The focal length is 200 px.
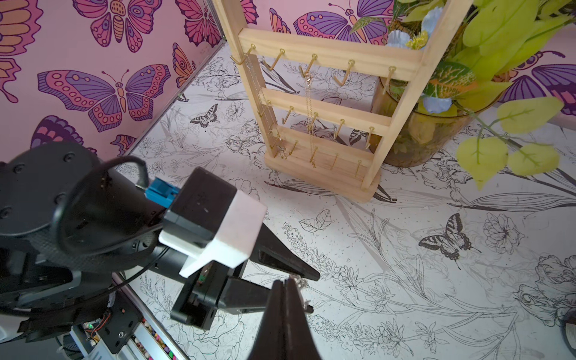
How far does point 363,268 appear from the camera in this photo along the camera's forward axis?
36.6cm

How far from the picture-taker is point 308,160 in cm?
44.9

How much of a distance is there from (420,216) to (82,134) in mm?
819

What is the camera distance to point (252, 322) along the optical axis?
1.198 feet

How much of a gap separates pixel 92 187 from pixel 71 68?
0.562 metres

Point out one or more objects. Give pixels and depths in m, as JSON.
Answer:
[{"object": "wooden stand", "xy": [327, 107], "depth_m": 0.285}]

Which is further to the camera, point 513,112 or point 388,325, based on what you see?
point 388,325

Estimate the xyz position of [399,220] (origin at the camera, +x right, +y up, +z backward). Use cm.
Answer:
(22.1, -7.7, -38.3)

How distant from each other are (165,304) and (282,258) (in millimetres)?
372

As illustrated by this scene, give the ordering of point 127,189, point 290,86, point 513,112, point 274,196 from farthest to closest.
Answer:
point 290,86 > point 274,196 > point 513,112 > point 127,189

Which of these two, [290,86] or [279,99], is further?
[290,86]

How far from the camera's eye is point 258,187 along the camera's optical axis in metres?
0.462

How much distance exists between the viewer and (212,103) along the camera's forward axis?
58.5 cm

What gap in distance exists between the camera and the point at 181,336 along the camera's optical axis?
379 millimetres

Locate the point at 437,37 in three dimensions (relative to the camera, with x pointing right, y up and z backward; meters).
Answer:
(0.118, 0.099, -0.154)

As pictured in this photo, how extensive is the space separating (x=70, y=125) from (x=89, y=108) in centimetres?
5.8

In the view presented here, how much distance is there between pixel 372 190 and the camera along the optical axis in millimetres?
400

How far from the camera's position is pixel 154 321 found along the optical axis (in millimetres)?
397
